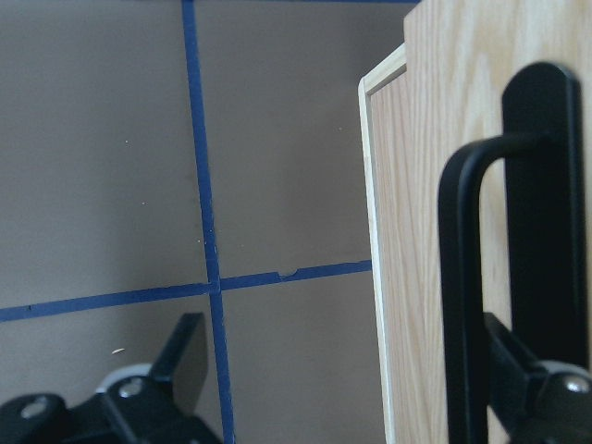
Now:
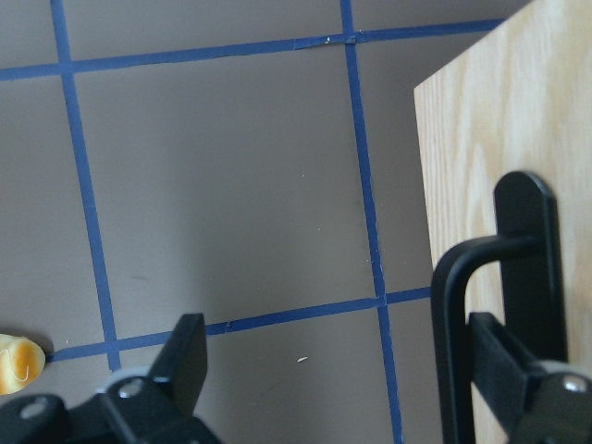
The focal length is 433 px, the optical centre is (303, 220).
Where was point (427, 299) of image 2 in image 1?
[266, 285]
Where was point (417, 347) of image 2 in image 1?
[253, 338]
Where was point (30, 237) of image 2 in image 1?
out of view
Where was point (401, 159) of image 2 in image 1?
[242, 132]
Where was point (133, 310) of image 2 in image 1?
out of view
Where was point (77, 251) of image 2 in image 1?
out of view
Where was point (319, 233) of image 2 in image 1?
[144, 208]
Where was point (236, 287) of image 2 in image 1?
[40, 265]
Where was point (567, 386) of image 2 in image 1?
on the gripper
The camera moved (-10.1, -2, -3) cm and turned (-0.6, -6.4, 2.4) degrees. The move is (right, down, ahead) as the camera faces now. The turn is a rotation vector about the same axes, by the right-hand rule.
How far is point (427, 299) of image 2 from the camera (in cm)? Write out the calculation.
Same point in image 1: (266, 285)
Lens distortion: small
Corrected for the turn = (266, 285) rotated by (0.6, 6.4, -2.4) degrees = (317, 281)
Shift in x = 317 - 427 = -110 px
Pixels from centre = 317 - 303 = 14 px
Depth = (focal length * move right - pixels from centre * move ahead) / shift = (433 * (-10.1) - 14 * (-3)) / (-110) = (-4373.3 - (-42)) / (-110) = -4331.3 / (-110) = 39.4 cm
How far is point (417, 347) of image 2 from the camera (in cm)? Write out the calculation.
Same point in image 1: (253, 338)
Lens distortion: small
Corrected for the turn = (253, 338) rotated by (0.6, 6.4, -2.4) degrees = (306, 333)
Shift in x = 306 - 417 = -111 px
Pixels from centre = 306 - 303 = 3 px
Depth = (focal length * move right - pixels from centre * move ahead) / shift = (433 * (-10.1) - 3 * (-3)) / (-111) = (-4373.3 - (-9)) / (-111) = -4364.3 / (-111) = 39.3 cm
